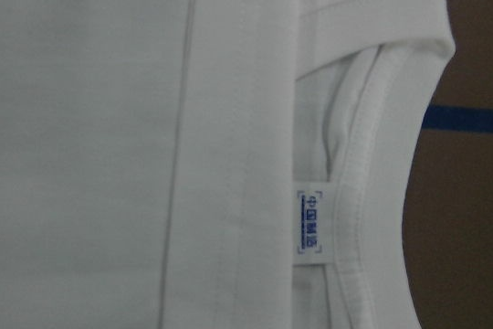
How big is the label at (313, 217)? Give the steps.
Physical size ≈ 3.0 cm
Endpoints: (312, 263), (314, 181)
Apparent size = √((314 - 312)² + (263 - 181)²) = 82 px
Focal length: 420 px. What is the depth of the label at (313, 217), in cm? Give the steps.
Distance = focal length · physical size / apparent size = 420 · 3.0 / 82 = 15.4 cm
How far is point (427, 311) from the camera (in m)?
0.16
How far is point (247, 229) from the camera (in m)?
0.15
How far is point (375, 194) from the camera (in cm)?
16.1
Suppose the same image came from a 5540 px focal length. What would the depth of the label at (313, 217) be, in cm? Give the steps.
Distance = focal length · physical size / apparent size = 5540 · 3.0 / 82 = 202.7 cm
